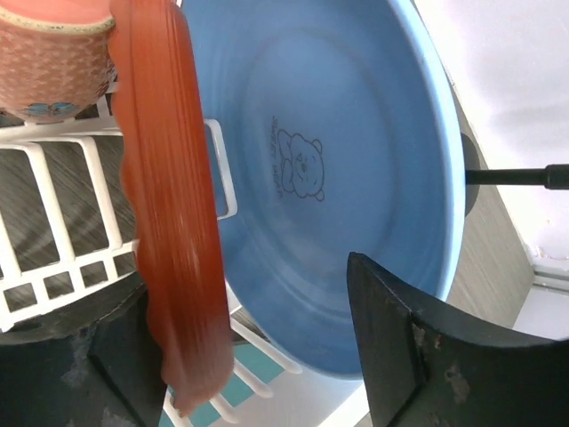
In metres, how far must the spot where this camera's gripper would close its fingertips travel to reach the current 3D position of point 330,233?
0.05

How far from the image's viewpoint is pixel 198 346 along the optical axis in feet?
0.34

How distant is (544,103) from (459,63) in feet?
0.35

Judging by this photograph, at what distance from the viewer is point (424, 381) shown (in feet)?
0.25

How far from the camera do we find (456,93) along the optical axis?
0.49m

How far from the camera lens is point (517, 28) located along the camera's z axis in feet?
1.32

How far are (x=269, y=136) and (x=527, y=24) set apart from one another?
1.142ft

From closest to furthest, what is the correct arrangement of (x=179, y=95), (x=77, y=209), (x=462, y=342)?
(x=462, y=342)
(x=179, y=95)
(x=77, y=209)

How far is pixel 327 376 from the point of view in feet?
0.58

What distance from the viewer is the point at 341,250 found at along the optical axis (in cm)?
18.5

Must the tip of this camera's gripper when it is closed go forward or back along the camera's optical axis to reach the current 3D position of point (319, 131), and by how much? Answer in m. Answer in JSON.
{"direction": "forward", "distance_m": 0.027}

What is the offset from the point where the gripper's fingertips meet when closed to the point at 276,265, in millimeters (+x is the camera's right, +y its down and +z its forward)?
(2, 13, 75)

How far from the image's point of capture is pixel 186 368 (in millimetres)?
104

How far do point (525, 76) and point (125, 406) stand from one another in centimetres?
50.4

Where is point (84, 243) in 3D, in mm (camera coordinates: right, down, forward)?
(-127, 19, 240)

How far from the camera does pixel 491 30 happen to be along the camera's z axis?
1.370 ft

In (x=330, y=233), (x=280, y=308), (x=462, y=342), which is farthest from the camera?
(x=280, y=308)

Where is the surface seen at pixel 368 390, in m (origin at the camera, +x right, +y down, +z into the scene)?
(0.026, 0.054, 0.118)

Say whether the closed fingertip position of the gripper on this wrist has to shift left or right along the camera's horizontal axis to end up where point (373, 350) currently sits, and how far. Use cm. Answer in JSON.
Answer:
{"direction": "right", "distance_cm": 3.3}

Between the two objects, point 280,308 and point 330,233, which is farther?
point 280,308

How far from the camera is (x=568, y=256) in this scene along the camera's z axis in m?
0.61

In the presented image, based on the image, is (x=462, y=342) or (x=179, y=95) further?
(x=179, y=95)

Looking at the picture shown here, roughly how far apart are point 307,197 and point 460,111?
0.37 m

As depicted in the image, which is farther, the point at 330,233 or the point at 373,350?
the point at 330,233

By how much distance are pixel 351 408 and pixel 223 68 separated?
0.605 feet

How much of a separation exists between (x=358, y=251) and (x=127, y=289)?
10.6 centimetres

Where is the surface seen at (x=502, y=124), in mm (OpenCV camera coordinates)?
(278, -114, 496)
